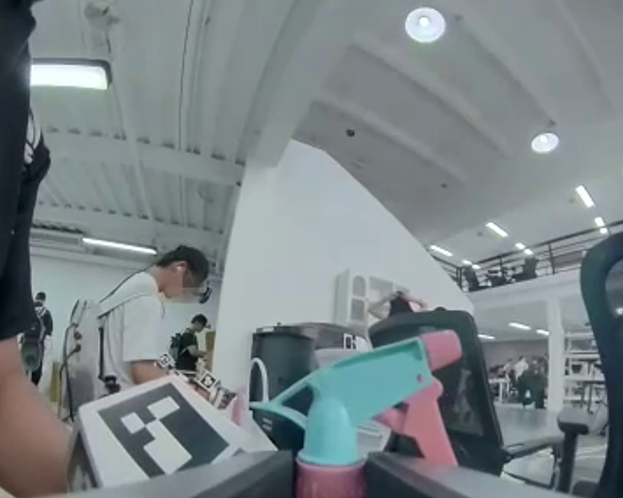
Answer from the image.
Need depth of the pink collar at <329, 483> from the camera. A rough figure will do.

Approximately 0.08 metres.

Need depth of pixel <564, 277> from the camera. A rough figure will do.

Approximately 3.67 metres.

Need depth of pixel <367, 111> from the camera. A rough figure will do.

Approximately 3.99 metres.

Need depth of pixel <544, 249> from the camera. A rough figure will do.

Approximately 4.35 metres.

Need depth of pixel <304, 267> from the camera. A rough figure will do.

Approximately 2.85 metres.

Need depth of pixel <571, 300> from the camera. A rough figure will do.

Approximately 3.48 metres.

